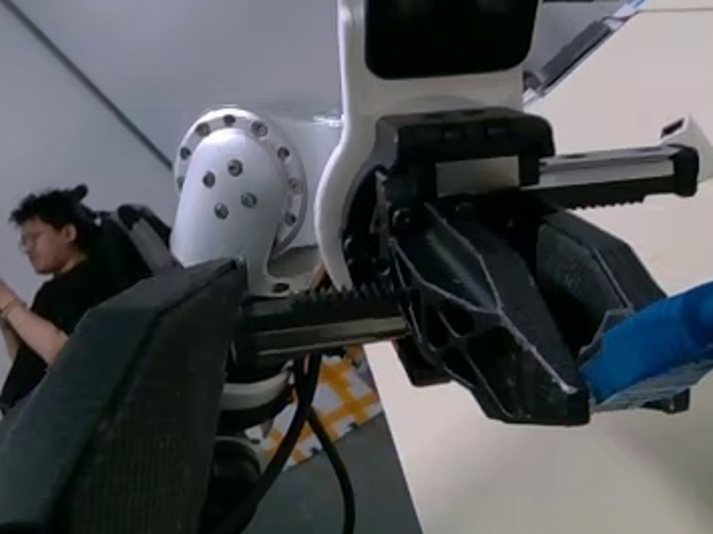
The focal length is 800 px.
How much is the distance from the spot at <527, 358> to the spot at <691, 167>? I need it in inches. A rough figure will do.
It's about 5 inches.

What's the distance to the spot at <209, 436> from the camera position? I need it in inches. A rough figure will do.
It's 4 inches away.

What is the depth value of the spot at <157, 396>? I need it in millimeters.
That's 75 millimeters.

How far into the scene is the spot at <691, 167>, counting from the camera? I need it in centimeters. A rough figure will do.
Depth: 20 centimeters.

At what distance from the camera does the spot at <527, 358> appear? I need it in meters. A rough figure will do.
About 0.11 meters.

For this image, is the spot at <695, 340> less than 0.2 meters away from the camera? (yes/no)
yes

